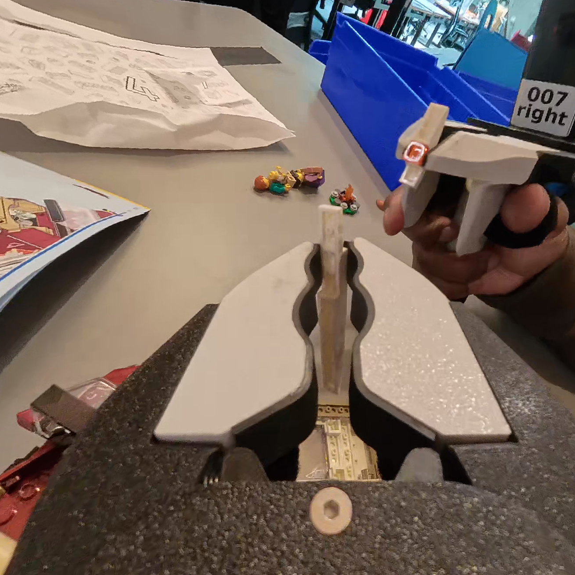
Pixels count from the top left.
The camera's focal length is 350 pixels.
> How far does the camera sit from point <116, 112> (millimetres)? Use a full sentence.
Point <116, 112> sits 278 millimetres from the camera.
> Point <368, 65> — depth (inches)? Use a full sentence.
Relative to the camera, point <368, 65> sits at a depth of 16.7 inches.
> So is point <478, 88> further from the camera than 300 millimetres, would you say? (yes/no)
yes
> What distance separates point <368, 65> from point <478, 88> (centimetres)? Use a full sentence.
distance from point <368, 65> to point <478, 88> is roughly 52.5 centimetres
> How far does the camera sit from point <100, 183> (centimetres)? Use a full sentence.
From the lens, point <100, 183> is about 26.9 centimetres away.
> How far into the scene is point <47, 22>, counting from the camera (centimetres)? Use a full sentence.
The distance between the lens and point <47, 22> is 36.6 centimetres.
